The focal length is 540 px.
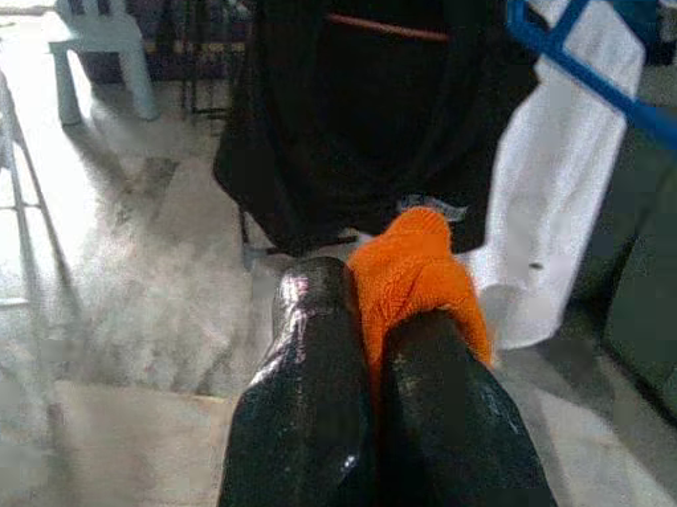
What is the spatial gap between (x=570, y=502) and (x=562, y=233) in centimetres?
44.1

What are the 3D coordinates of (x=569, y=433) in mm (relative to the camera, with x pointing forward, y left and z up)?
(984, -419, -329)

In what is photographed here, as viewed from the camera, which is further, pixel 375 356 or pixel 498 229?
pixel 498 229

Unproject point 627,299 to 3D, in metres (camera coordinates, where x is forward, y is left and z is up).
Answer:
(1.062, -0.564, -0.091)

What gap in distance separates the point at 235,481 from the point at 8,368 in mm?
1023

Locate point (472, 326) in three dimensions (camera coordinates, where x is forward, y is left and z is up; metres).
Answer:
(0.081, -0.020, -0.011)

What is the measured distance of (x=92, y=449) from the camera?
0.82 metres

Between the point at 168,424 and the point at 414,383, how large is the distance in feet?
2.96

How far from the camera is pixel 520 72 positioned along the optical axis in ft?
2.12

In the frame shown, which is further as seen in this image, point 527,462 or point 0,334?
point 0,334

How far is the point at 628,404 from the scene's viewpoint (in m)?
1.06

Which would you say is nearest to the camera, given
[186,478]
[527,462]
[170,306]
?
[527,462]

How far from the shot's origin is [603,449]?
0.97 metres

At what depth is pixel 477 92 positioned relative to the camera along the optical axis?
654 millimetres

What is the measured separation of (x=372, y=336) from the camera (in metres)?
0.07

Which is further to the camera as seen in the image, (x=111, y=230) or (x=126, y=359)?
(x=111, y=230)

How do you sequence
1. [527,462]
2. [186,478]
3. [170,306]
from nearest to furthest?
[527,462] < [186,478] < [170,306]

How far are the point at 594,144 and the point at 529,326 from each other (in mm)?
345

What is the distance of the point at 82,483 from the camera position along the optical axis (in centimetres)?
78.9

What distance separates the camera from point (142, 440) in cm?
84.9

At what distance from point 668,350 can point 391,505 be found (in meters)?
1.10

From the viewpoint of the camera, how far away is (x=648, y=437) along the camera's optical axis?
1.01 metres

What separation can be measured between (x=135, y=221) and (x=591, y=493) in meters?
1.07
